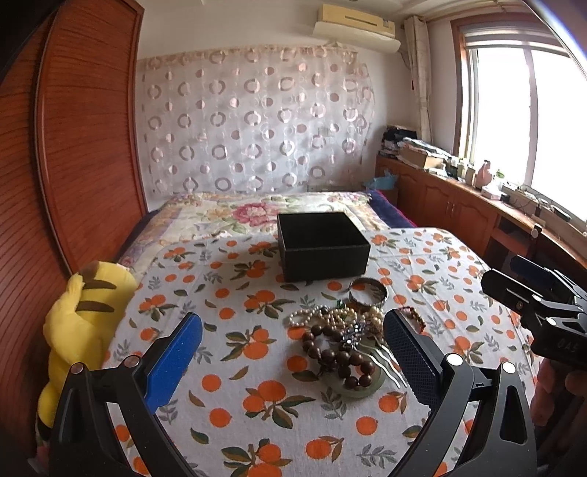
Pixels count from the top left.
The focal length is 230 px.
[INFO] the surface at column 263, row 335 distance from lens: 249 mm
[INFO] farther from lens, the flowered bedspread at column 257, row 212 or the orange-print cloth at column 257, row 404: the flowered bedspread
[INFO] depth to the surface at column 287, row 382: 198 mm
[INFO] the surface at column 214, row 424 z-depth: 152 mm
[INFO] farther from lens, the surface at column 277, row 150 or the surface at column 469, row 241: the surface at column 277, row 150
